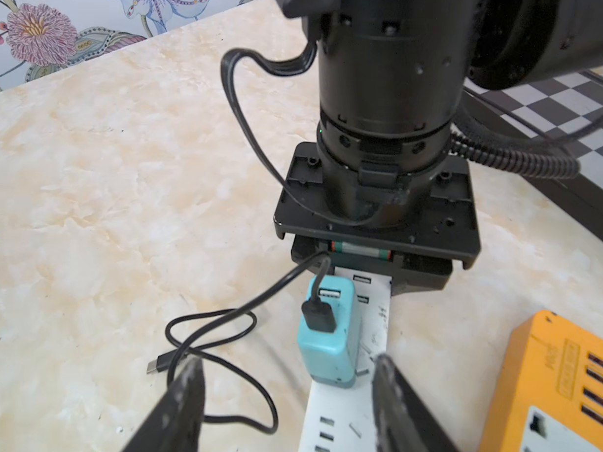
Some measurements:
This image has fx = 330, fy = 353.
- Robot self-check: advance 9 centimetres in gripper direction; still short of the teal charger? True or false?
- false
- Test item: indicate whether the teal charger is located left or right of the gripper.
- right
